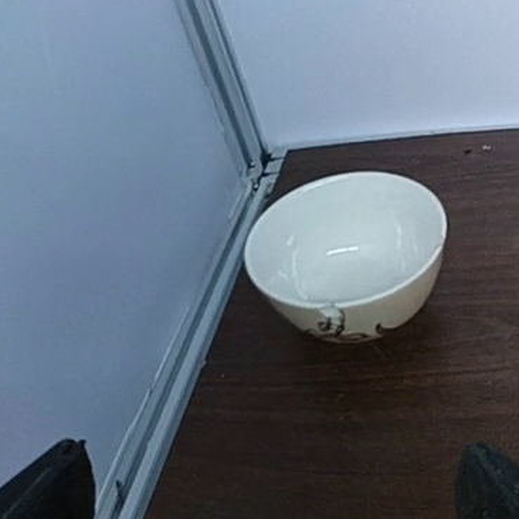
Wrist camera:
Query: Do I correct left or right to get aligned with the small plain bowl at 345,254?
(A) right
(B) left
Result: A
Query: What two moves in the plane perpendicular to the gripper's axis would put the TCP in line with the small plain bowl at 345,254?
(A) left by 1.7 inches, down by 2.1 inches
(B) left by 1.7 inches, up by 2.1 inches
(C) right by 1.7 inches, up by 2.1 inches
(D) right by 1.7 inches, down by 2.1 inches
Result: D
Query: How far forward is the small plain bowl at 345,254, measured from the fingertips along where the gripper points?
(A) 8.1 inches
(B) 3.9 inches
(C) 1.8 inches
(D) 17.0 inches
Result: A
